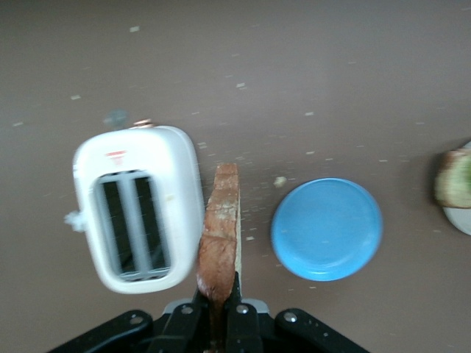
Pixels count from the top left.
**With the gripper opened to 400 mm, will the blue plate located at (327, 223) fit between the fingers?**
Yes.

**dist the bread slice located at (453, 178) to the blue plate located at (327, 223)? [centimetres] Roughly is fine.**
22 cm.

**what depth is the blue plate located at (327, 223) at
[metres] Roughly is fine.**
0.53 m.

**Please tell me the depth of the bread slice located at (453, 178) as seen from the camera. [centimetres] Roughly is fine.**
48 cm.

